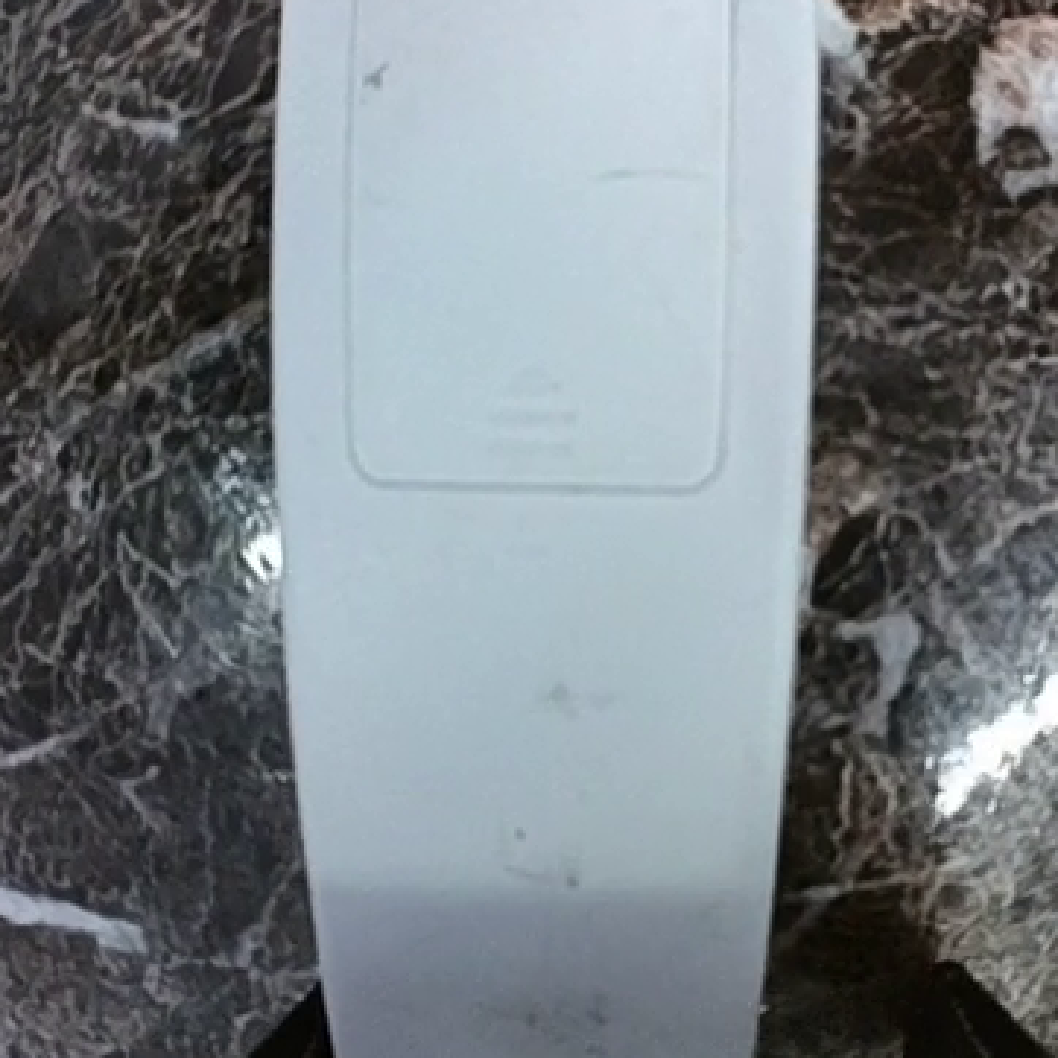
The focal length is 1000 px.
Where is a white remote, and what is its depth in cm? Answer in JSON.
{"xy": [547, 197], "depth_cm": 6.0}
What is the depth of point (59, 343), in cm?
8.3
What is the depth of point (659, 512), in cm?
6.3
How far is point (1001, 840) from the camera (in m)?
0.090
